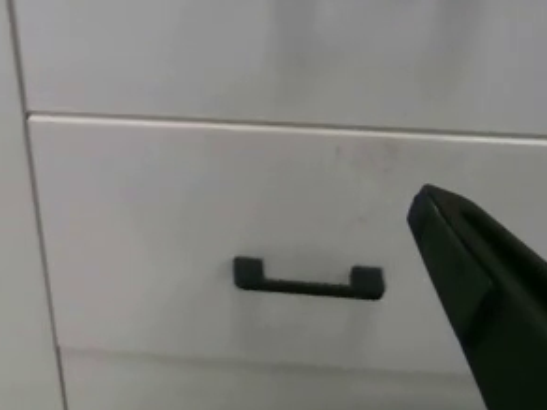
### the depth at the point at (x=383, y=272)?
Approximately 448 mm

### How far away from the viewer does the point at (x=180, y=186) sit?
Approximately 393 mm

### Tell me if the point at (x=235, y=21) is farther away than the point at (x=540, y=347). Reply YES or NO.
YES

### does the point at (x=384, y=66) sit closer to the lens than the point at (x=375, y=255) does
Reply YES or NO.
YES

